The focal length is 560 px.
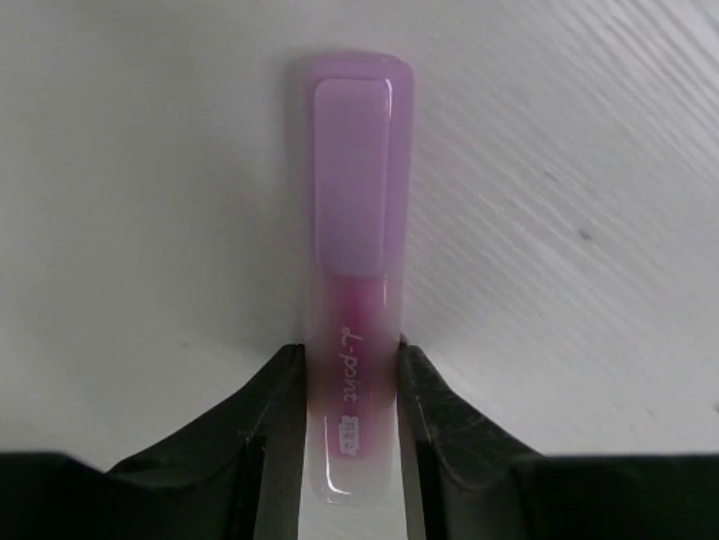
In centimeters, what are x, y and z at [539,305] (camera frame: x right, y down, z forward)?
(4.7, 0.9, 14.4)

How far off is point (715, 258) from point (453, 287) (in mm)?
66

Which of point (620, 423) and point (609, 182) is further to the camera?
point (620, 423)

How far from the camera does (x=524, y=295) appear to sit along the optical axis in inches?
5.63

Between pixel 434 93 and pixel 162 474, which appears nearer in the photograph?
pixel 162 474

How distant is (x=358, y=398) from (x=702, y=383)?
97 mm

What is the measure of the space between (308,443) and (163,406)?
0.147 ft

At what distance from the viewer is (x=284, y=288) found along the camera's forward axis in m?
0.144

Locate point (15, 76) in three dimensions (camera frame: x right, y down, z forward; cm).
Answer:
(-7.6, -4.3, 12.7)

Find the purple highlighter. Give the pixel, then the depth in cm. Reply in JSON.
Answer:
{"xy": [351, 199], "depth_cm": 11.9}

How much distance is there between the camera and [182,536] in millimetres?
52

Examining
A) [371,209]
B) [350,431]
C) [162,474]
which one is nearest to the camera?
[162,474]

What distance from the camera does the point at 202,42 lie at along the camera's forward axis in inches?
4.86

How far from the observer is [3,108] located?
5.11 inches

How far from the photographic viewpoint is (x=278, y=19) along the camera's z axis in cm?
12.1

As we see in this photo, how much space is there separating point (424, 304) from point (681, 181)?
6.8cm

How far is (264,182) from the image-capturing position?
134 mm

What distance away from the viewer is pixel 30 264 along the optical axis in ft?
0.472
